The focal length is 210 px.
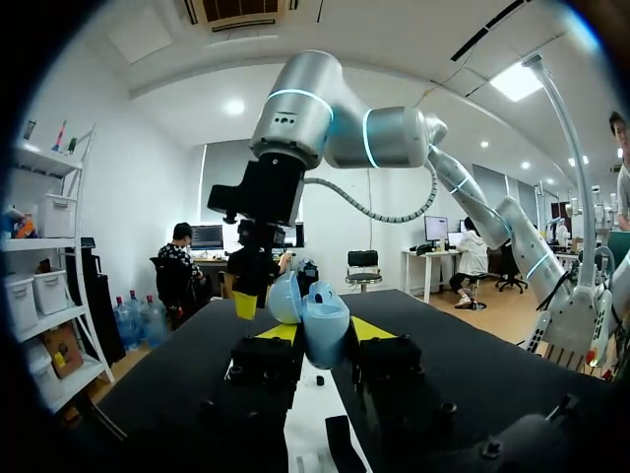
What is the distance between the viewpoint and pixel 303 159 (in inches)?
9.22

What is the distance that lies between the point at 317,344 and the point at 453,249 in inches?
113.56

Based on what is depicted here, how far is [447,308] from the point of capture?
2.117 m

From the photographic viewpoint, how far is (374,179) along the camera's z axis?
2.943 m

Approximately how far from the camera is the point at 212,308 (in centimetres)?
54.0

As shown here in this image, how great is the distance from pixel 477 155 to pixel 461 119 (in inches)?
55.07

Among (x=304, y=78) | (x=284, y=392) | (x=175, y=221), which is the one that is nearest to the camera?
(x=284, y=392)

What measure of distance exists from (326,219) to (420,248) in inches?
52.93

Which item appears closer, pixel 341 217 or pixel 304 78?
pixel 304 78

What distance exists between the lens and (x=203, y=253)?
7.999ft

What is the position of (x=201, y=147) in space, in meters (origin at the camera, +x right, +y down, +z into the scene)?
(-1.989, -1.495, 2.662)

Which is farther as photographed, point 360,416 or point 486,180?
point 486,180

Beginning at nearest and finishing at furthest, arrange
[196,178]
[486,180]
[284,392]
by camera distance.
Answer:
[284,392], [196,178], [486,180]

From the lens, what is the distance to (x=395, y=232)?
2.892 meters

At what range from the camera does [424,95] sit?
1595mm

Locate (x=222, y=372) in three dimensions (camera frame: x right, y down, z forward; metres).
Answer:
(-0.162, 0.210, 0.250)

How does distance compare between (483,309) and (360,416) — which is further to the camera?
(483,309)

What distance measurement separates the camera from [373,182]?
9.657 ft

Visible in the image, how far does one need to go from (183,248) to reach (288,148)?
1.987 meters

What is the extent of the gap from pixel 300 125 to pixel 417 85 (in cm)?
208.9

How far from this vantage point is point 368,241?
298.1 centimetres

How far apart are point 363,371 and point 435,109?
2685 mm

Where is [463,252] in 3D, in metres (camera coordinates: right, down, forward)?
(1.707, 0.153, 2.156)
